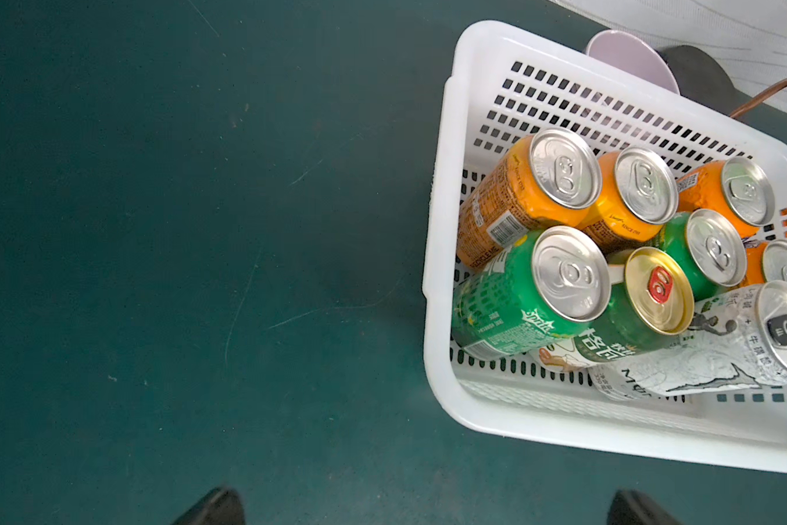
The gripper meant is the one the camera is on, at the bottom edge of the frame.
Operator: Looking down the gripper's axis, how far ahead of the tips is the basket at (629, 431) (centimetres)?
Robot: It's 10.5 centimetres.
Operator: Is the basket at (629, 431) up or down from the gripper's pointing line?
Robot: It's down.
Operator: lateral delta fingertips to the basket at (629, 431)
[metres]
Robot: Estimate: 0.116 metres right.
